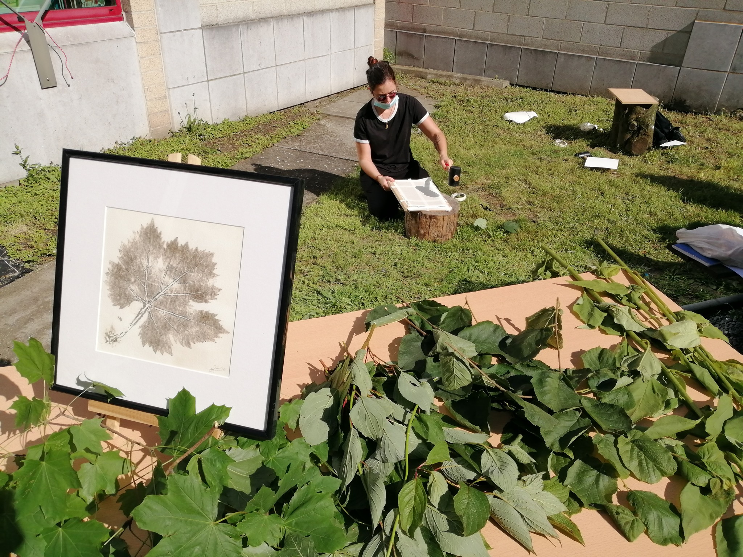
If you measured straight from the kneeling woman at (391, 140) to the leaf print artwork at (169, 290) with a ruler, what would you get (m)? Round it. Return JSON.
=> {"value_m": 3.3}
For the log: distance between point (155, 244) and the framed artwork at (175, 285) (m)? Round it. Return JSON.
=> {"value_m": 0.1}
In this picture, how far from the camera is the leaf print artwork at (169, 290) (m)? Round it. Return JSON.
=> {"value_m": 1.8}
